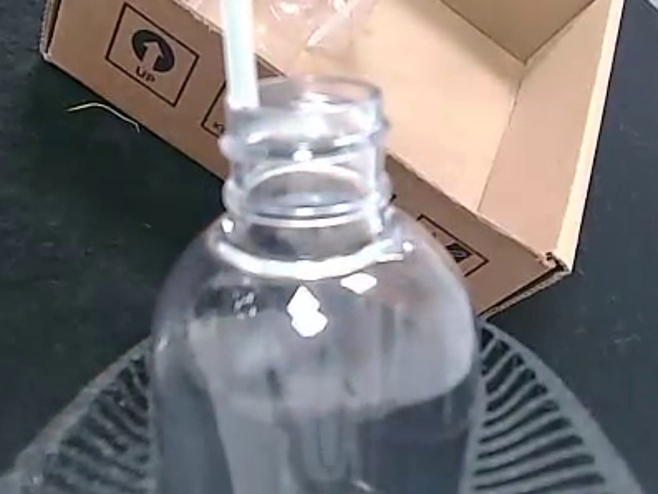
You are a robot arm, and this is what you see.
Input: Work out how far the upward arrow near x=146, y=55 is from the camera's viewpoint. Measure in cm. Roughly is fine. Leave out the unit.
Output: 20
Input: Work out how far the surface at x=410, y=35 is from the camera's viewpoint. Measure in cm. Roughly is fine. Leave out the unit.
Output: 29
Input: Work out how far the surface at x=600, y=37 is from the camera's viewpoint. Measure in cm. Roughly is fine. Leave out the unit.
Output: 26
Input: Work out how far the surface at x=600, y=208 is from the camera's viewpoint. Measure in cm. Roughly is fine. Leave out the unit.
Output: 30
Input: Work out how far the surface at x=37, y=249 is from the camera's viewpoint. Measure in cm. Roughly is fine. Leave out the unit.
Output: 19
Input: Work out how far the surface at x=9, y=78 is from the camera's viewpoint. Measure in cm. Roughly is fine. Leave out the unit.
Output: 21
